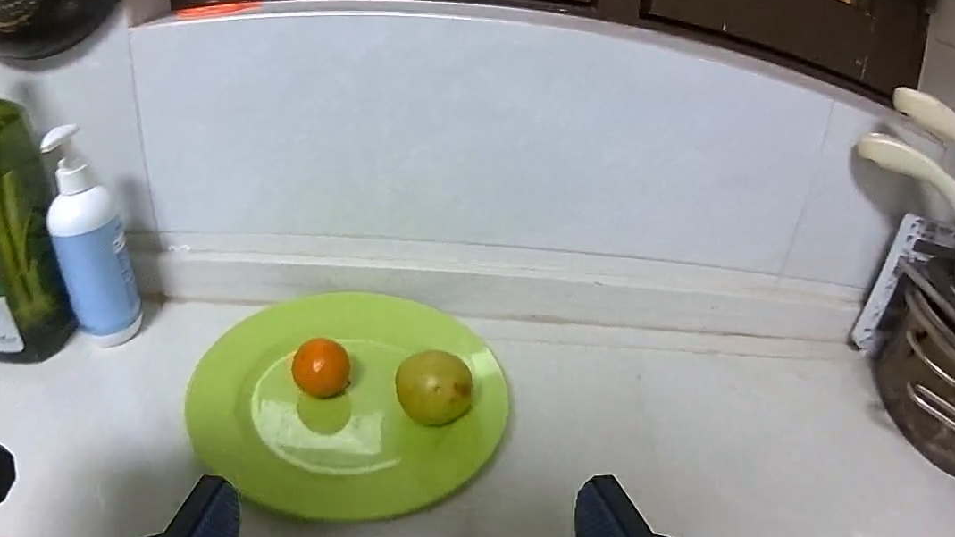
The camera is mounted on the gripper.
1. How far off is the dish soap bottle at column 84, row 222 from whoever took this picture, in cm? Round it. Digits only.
35
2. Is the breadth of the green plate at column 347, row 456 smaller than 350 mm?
Yes
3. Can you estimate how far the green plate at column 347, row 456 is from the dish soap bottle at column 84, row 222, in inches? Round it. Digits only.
10
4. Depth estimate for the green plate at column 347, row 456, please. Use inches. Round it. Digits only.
13
